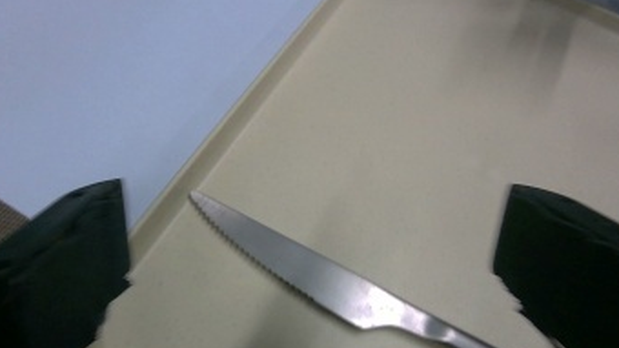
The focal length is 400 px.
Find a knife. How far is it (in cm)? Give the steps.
Position in the image: (341, 290)
Endpoints: (375, 326), (392, 294)
Span in the image = √((392 - 375)² + (326 - 294)²) = 36 px
True span ≈ 1.7 cm
Distance from the camera = focal length · true span / span in the image = 400 · 1.7 / 36 = 18.9 cm
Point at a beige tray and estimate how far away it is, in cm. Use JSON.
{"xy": [457, 84], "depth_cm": 25.2}
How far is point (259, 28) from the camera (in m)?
0.26
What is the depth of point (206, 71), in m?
0.23
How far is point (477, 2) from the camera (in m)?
0.30
